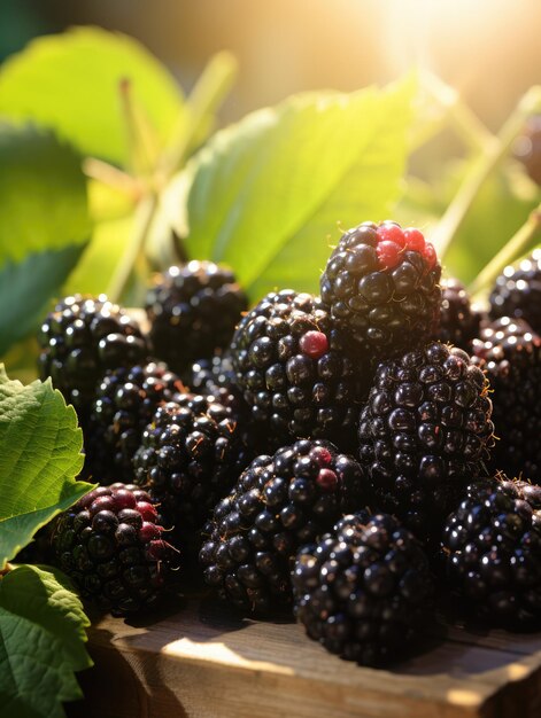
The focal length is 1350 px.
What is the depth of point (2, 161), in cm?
27.1
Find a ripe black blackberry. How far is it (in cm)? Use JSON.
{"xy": [425, 434], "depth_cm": 19.1}
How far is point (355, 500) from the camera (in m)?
0.191
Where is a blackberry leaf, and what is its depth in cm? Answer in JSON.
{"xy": [296, 182], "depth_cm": 25.1}
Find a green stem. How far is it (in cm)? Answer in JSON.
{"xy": [199, 110], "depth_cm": 30.8}
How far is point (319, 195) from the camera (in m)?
0.248
